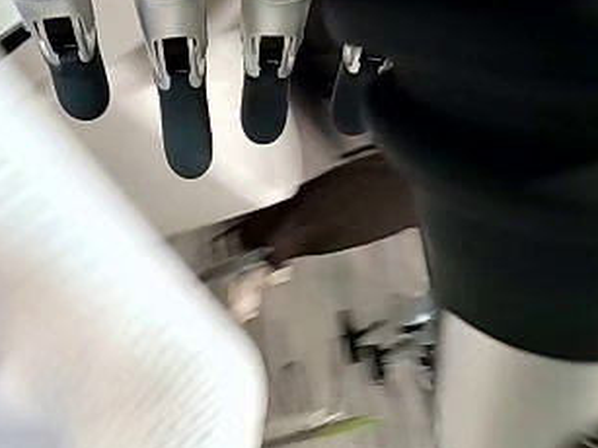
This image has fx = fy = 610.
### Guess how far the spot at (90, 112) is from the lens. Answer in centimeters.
Around 15.1 centimeters

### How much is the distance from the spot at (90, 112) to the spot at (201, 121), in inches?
Around 1.1 inches

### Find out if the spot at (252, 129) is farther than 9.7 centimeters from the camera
Yes

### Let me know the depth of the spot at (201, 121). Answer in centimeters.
Around 16.0 centimeters

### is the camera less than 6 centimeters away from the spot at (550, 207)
No

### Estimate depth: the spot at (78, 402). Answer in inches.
Around 13.4 inches

